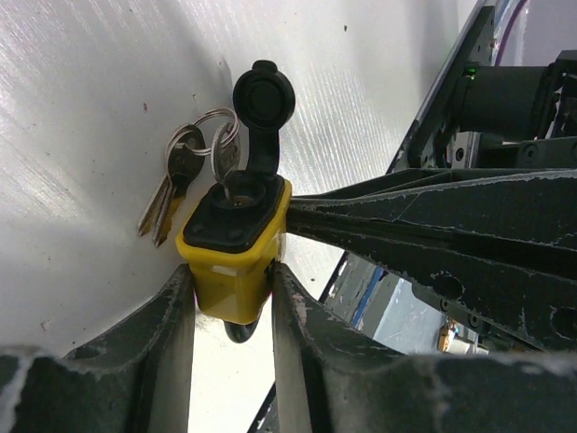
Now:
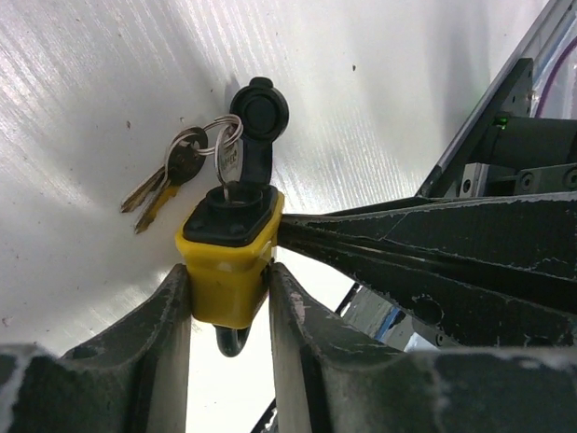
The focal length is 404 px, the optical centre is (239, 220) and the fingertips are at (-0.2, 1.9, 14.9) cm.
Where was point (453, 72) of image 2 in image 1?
[428, 24]
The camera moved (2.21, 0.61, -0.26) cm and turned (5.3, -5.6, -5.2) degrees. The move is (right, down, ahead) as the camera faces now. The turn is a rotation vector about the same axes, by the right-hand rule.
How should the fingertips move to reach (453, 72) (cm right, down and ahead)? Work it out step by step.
In image 1: (428, 24)
Lens distortion: small
Without the rotation = (428, 24) rotated by (-5.3, 5.6, 5.2) degrees = (486, 79)
Disparity in x = 486 - 453 = 33 px
Pixels from centre = 486 - 239 = 247 px
Depth = (focal length * move right - pixels from centre * move ahead) / disparity = (404 * 2.21 - 247 * (-0.26)) / 33 = (892.84 - (-64.22)) / 33 = 957.06 / 33 = 29.0 cm
Right of the camera ~ 15.5 cm
Down from the camera ~ -10.8 cm
From the fingertips = (right, down, depth) - fingertips = (15.5, -10.8, 29.0) - (-0.2, 1.9, 14.9) = (15.7, -12.7, 14.1) cm
Between the fingers? no
